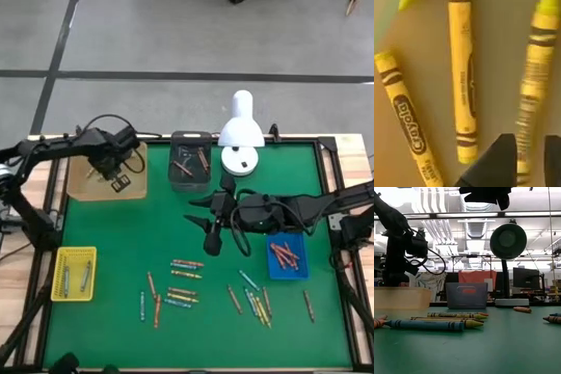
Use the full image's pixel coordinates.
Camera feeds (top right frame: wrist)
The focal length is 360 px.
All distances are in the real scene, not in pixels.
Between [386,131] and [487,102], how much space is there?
0.056 metres

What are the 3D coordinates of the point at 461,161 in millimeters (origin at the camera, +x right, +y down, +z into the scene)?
(-2, 31, 161)

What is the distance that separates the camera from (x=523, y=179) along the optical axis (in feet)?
0.504

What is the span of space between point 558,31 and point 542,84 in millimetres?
22

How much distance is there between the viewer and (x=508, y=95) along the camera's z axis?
0.146m

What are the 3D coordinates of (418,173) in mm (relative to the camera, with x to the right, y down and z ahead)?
(-24, 39, 177)

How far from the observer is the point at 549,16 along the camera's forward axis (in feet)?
0.414

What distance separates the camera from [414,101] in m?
0.163

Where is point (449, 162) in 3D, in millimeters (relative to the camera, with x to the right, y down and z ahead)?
(-8, 32, 167)

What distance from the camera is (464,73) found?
0.144 m

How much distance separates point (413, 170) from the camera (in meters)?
0.177

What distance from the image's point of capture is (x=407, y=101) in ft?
0.532

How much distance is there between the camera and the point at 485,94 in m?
0.150

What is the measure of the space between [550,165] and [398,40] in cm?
9.1

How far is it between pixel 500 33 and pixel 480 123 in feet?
0.135

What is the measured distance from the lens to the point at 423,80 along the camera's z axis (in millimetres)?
157
